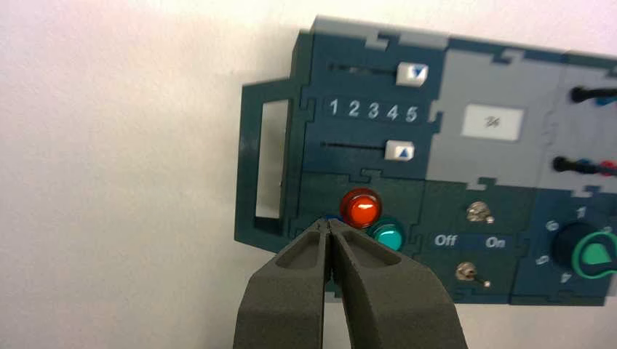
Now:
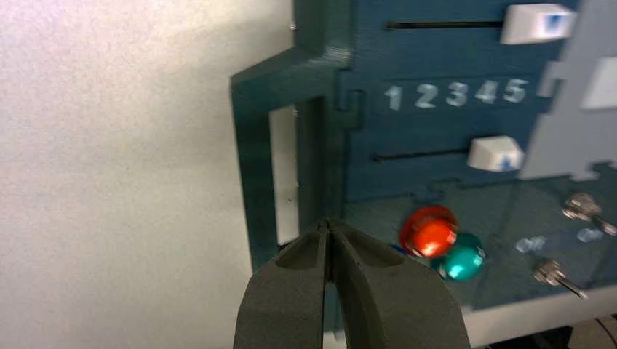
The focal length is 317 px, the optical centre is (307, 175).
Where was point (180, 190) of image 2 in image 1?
hidden
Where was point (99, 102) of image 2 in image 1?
hidden
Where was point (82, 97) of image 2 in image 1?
hidden
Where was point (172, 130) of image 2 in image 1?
hidden
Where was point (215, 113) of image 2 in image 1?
hidden
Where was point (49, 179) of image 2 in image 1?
hidden
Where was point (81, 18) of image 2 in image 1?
hidden
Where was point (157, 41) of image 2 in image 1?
hidden
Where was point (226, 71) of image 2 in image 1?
hidden
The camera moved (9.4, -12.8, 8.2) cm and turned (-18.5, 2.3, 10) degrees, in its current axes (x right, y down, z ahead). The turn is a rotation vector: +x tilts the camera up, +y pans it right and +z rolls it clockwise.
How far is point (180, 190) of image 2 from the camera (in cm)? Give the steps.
In image 1: hidden, so can't triangulate
Depth: about 23.0 cm
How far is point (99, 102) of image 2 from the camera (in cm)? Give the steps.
In image 1: hidden, so can't triangulate
Depth: about 19.2 cm
